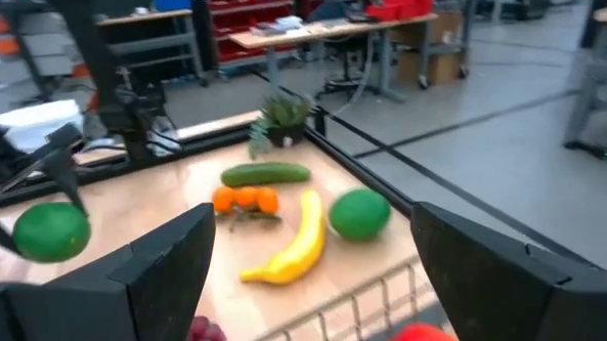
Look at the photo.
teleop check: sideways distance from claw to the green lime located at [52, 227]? 24.4 cm to the left
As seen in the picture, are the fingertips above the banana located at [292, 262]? yes
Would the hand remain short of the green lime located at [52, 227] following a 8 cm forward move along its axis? yes
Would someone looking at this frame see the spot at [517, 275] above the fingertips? no
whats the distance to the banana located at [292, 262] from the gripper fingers around 31.3 cm
